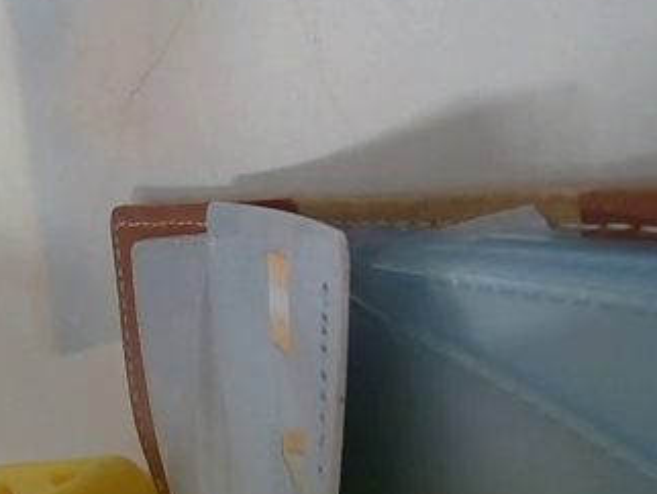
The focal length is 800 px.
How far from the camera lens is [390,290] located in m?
0.081

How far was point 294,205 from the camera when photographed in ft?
0.325

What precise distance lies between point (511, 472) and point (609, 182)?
2.7cm

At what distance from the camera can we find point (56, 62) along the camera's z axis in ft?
0.538

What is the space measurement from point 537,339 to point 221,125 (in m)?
0.060

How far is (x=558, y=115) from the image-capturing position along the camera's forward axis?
0.214 feet

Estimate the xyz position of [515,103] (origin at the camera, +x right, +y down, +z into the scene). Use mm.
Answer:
(16, -12, 69)

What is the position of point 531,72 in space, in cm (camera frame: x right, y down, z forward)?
(1.7, -1.4, 6.7)

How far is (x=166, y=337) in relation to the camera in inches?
4.91

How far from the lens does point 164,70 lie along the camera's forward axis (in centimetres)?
12.3

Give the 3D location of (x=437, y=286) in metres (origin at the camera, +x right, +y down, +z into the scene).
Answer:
(0.010, 0.004, 0.076)

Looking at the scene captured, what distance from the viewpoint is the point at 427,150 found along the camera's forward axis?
0.079 meters

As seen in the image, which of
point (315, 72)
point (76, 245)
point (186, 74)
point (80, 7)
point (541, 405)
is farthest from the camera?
point (76, 245)

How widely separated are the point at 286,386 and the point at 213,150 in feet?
0.136

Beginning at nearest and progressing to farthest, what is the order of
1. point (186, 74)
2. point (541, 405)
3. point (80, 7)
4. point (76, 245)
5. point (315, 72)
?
point (541, 405) → point (315, 72) → point (186, 74) → point (80, 7) → point (76, 245)

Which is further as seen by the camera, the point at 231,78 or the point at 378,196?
the point at 231,78

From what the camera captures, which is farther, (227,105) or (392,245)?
(227,105)

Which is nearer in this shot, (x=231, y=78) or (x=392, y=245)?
(x=392, y=245)

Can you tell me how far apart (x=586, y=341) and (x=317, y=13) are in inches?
1.87

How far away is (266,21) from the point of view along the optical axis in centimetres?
9.8

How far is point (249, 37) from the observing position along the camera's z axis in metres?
0.102

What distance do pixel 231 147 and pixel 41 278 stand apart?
11.0 cm
